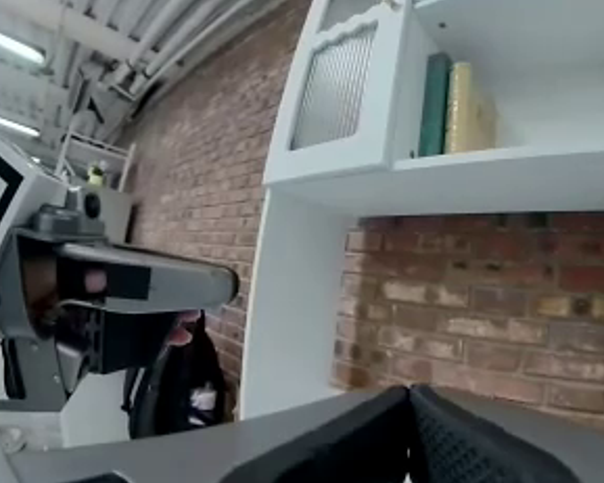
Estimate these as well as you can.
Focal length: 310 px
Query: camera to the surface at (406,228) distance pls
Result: Somewhere near 30.4 in.
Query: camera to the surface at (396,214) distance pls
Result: Somewhere near 27.9 in.
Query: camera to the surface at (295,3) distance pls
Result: Somewhere near 61.5 in.
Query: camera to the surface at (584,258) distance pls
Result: Somewhere near 17.6 in.
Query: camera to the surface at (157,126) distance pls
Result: Somewhere near 114.6 in.
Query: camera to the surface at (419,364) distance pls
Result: Somewhere near 27.1 in.
